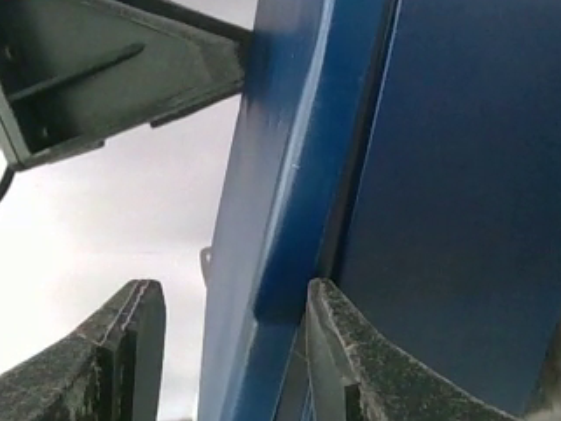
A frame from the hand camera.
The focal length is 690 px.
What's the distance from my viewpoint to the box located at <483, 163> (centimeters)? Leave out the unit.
14.2
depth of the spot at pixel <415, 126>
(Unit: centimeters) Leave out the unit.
13.7
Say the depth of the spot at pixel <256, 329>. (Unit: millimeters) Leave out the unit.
152
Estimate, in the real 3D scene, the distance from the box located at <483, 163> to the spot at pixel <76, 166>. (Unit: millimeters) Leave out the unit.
432
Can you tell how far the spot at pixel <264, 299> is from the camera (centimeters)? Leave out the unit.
14.9
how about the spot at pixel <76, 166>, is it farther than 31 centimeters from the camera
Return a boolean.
True
